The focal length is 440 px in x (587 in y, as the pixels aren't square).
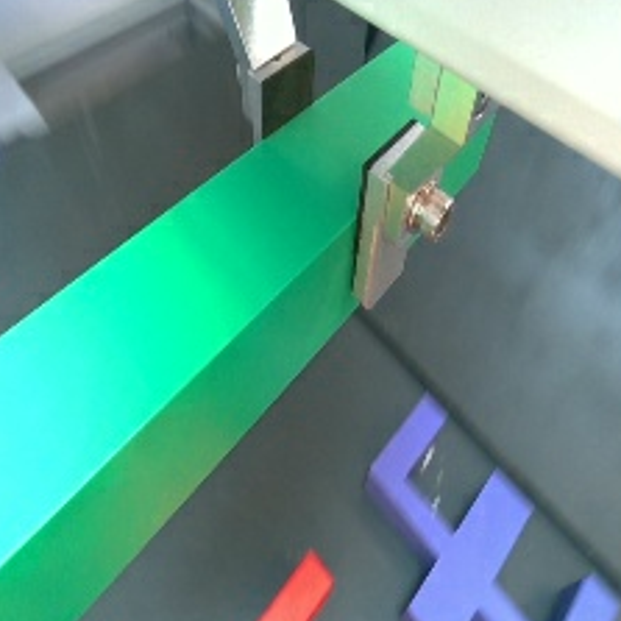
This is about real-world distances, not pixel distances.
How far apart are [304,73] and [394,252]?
5.7cm

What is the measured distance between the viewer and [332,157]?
0.494ft

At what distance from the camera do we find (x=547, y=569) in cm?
31.9

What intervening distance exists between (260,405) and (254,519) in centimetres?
19.7

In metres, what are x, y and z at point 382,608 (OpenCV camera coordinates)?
(0.050, 0.155, 0.300)

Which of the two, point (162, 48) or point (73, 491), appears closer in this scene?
point (73, 491)

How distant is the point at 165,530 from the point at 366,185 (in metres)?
0.267

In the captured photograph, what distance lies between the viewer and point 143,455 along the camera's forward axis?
0.355 feet

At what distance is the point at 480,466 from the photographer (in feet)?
1.157

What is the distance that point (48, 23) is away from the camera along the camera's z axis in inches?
24.39

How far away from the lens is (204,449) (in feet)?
0.438

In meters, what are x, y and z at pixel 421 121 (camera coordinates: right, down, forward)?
(0.041, -0.053, 0.164)

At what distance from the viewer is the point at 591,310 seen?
32.2 cm

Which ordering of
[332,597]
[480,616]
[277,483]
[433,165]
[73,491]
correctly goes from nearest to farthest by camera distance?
[73,491]
[433,165]
[480,616]
[332,597]
[277,483]

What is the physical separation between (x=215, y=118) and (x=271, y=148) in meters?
0.264

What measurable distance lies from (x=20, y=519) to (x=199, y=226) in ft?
0.241

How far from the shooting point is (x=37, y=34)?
2.020 feet

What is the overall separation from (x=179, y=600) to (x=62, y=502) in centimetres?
23.6

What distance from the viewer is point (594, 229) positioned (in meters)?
0.319

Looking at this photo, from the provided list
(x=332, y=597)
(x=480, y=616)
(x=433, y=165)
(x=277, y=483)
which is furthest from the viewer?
(x=277, y=483)

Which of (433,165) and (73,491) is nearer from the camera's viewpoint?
(73,491)

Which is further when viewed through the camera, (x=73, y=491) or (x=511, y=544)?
(x=511, y=544)

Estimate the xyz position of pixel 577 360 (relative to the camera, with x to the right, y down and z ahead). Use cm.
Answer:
(19.8, 2.8, 32.6)
